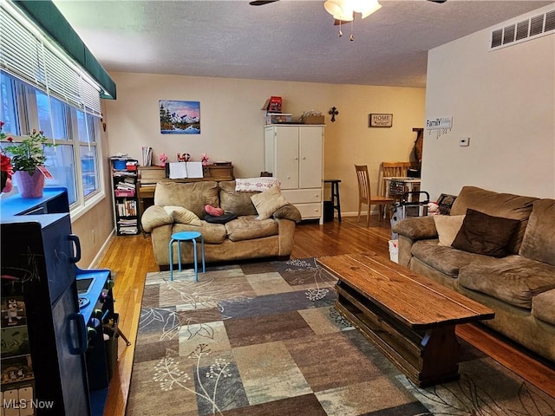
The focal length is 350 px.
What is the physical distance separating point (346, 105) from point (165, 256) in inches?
170

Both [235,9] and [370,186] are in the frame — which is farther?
[370,186]

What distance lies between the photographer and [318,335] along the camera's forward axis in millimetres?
2398

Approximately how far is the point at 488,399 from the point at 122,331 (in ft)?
7.46

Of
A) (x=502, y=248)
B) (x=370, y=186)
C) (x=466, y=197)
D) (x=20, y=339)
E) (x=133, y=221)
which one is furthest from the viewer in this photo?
(x=370, y=186)

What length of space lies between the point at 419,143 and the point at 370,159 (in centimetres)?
97

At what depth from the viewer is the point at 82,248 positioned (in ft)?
11.3

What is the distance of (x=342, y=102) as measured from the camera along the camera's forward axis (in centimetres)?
631

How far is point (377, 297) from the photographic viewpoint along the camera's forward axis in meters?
2.04

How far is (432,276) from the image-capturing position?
293 cm

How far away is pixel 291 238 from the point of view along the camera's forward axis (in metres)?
4.01

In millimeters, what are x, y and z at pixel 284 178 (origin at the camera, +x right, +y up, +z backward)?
(120, 488, -5742)

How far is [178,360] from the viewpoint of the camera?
2125 millimetres

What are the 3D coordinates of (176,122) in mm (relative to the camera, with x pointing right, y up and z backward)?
(-1594, 1347, -5559)

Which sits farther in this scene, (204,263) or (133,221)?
(133,221)

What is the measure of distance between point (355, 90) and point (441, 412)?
18.4ft

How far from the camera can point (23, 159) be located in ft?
5.29

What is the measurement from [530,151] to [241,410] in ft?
10.3

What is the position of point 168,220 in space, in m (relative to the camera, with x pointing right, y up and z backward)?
(-1.11, -0.13, -3.59)

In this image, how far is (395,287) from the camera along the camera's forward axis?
2.17m

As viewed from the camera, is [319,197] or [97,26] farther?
[319,197]

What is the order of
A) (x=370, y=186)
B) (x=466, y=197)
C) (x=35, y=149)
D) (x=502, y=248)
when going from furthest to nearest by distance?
(x=370, y=186) → (x=466, y=197) → (x=502, y=248) → (x=35, y=149)

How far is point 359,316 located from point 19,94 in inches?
109
